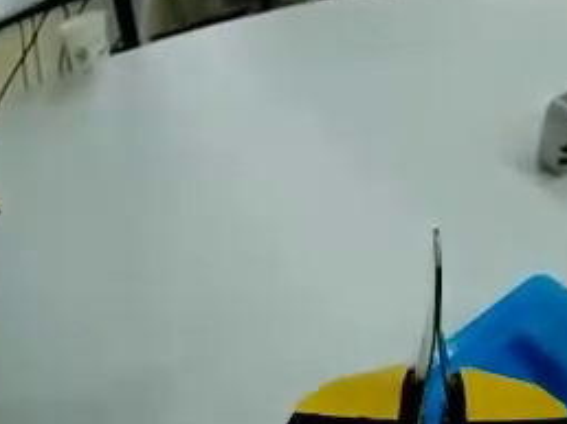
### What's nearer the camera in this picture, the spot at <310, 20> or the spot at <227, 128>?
The spot at <227, 128>

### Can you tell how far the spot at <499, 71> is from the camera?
49.0 centimetres

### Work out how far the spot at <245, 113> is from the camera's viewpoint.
47.5 centimetres

